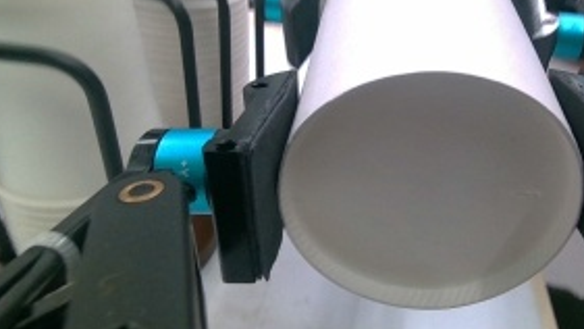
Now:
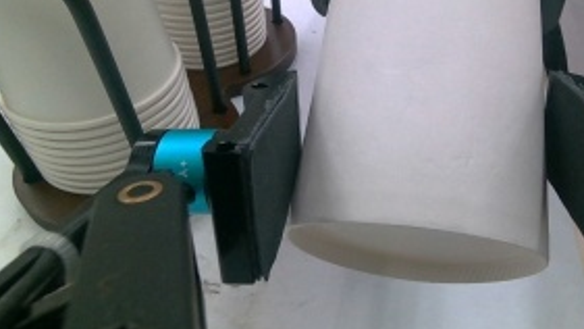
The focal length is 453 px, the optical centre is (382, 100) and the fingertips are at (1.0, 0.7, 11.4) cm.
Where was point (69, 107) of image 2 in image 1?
[63, 186]
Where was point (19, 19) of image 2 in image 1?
[33, 105]
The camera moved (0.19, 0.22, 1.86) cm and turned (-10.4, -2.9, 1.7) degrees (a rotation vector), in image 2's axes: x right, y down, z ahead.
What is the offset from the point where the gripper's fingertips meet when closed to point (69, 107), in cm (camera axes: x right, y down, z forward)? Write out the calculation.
Match in image 1: (63, 186)
Lens distortion: small
Corrected for the turn = (63, 186) rotated by (10.4, 2.9, -1.7) degrees = (103, 110)
Parallax in x = 103 - 69 = 34 px
Pixels from centre = 103 - 382 = -279 px
Depth = (focal length · move right - pixels from centre · move ahead) / parallax = (453 · 0.19 - (-279) · 1.86) / 34 = (86.07 - (-518.94)) / 34 = 605.01 / 34 = 17.8 cm
Right of the camera = (x - centre x) · depth / focal length = (69 - 382) · 17.8 / 453 = -12.3 cm
Down from the camera = (y - centre y) · depth / focal length = (107 - 100) · 17.8 / 453 = 0.3 cm
From the fingertips = (right, down, depth) - fingertips = (-12.3, 0.3, 17.8) - (1.0, 0.7, 11.4) = (-13.3, -0.4, 6.4) cm
Between the fingers? no
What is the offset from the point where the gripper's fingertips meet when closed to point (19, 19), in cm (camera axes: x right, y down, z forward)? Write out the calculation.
Match in image 1: (33, 105)
Lens distortion: small
Corrected for the turn = (33, 105) rotated by (10.4, 2.9, -1.7) degrees = (63, 33)
Parallax in x = 63 - 19 = 44 px
Pixels from centre = 63 - 382 = -319 px
Depth = (focal length · move right - pixels from centre · move ahead) / parallax = (453 · 0.19 - (-319) · 1.86) / 44 = (86.07 - (-593.34)) / 44 = 679.41 / 44 = 15.4 cm
Right of the camera ≈ -12.5 cm
Down from the camera ≈ -2.8 cm
From the fingertips = (right, down, depth) - fingertips = (-12.5, -2.8, 15.4) - (1.0, 0.7, 11.4) = (-13.5, -3.5, 4.0) cm
Between the fingers? no
